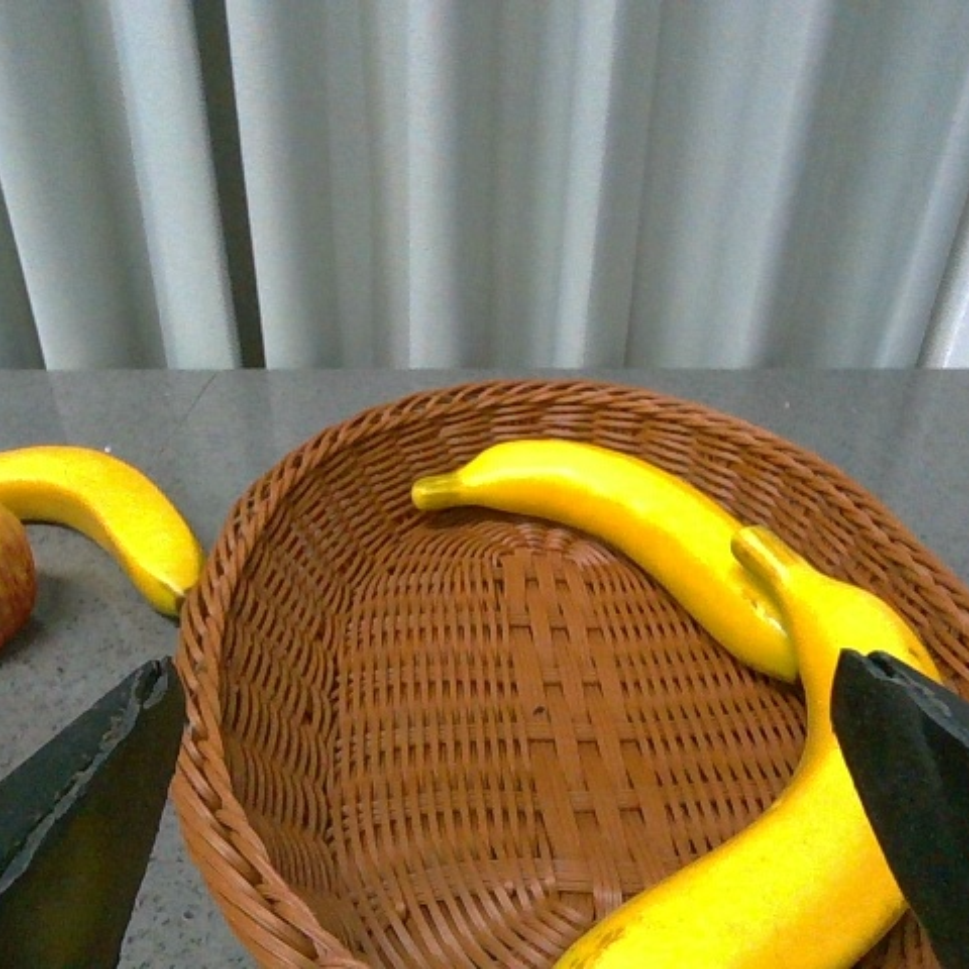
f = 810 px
If the banana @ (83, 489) gets towed away from the middle of the image, which side goes first, left or right?
=> left
If a hand at the photo's centre retreats from the banana, does it go left or right?
=> right
